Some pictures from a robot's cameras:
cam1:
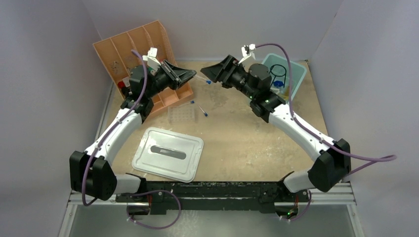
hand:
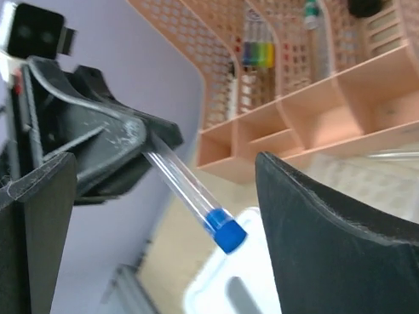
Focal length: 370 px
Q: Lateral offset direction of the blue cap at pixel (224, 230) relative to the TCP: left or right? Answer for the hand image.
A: right
